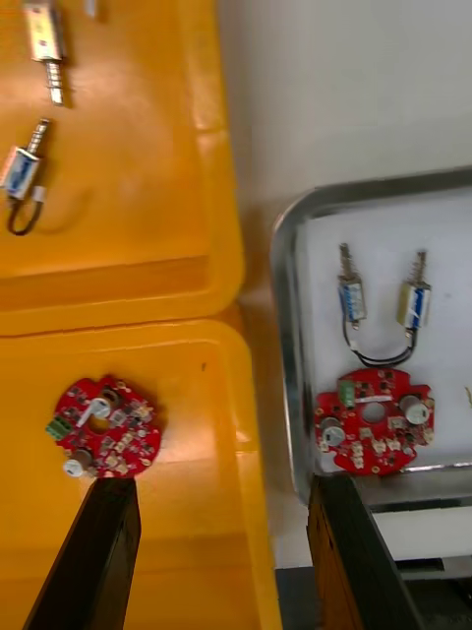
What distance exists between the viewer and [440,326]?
280 millimetres

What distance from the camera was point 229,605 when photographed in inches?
13.63

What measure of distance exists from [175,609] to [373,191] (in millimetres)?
392

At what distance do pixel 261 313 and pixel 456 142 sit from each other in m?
0.168

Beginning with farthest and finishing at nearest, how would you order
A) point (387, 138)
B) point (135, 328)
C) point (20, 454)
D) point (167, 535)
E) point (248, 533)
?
point (167, 535) → point (20, 454) → point (248, 533) → point (387, 138) → point (135, 328)

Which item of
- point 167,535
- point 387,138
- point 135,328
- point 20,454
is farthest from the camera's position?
point 167,535

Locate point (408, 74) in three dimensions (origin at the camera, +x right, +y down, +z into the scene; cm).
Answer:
(10.9, -13.9, 22.9)

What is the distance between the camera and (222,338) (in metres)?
0.219

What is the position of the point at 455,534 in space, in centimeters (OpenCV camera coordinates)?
(21.3, 21.2, 35.5)

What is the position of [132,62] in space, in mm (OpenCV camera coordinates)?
(-57, -146, 230)

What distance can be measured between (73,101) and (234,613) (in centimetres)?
42.6

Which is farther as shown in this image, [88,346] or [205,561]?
[205,561]

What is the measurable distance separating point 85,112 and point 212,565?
40.6 centimetres

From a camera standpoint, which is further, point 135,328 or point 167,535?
point 167,535

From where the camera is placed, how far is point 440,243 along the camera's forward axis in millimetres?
261

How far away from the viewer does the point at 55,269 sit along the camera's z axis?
0.276 meters

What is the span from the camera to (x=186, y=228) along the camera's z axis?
264 millimetres

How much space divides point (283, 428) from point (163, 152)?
23.1 centimetres

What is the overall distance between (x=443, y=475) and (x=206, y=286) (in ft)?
0.863

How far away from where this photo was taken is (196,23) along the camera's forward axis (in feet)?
0.554

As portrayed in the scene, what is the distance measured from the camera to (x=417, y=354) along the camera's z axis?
28.8cm

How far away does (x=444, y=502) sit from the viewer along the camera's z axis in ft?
0.992

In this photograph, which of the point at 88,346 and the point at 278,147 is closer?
the point at 88,346
